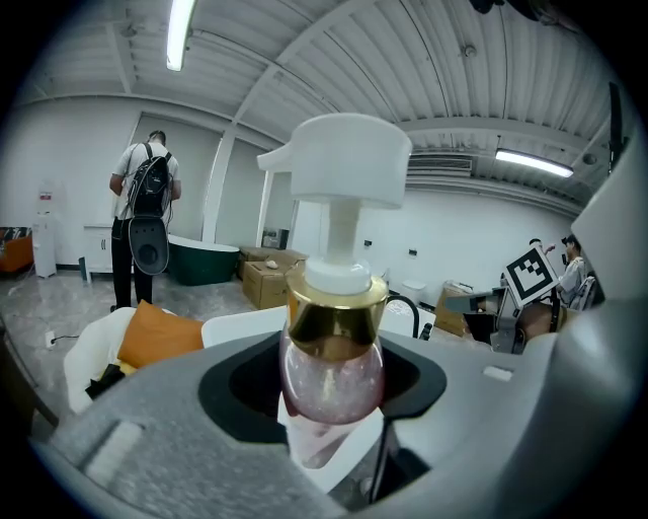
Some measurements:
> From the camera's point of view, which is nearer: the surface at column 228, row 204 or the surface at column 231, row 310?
The surface at column 231, row 310.
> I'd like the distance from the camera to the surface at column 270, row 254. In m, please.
2.29 m.
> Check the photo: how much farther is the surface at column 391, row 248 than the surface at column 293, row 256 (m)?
1.41 m.
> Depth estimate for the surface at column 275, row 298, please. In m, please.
1.84 m.
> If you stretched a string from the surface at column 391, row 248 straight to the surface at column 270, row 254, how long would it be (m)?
2.73 m.
